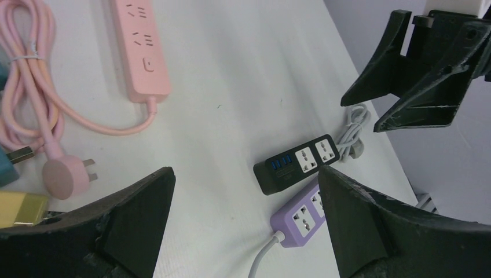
How far does the yellow plug at (22, 205) sit from the small purple power strip at (299, 218)? No need to be exact.
Answer: 0.29 metres
I need the width of the black power strip at (290, 166). No need to be exact.
Answer: 0.05 metres
Give the depth of the small purple power strip at (299, 218) relative to the camera. No need to be exact.
Answer: 0.34 metres
What's the distance from my viewpoint to the black power strip at (290, 166)? No need to be exact.
Answer: 0.36 metres
